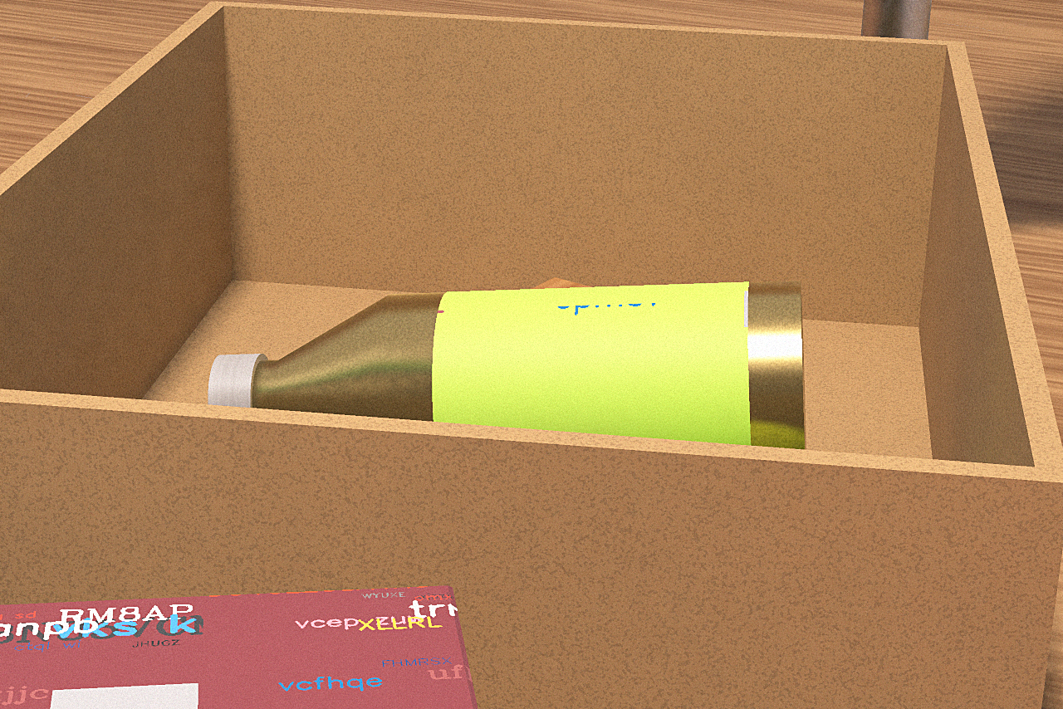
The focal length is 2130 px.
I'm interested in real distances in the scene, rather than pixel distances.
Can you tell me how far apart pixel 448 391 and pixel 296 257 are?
29.6cm

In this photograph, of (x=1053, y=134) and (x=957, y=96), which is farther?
(x=1053, y=134)

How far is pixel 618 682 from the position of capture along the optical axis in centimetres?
49.1

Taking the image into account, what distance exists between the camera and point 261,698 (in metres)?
0.28

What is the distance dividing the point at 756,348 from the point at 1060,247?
1.360 feet

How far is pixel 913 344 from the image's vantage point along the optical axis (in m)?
0.85

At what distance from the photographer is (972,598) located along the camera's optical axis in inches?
18.56

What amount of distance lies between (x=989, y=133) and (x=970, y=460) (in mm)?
563

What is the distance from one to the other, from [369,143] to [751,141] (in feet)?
0.51

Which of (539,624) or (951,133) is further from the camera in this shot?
(951,133)

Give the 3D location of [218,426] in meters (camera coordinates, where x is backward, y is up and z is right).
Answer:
(-0.480, -0.016, -0.071)

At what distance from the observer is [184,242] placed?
82.0 cm

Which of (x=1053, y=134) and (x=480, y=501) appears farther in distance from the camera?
(x=1053, y=134)

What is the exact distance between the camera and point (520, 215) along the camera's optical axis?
86.9 cm

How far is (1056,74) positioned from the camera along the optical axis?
126.0 cm

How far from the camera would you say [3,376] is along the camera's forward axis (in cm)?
63.6

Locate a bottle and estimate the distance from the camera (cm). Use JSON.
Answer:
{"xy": [555, 363], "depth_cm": 60.4}

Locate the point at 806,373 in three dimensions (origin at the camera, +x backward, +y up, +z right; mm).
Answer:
(-816, -7, 106)
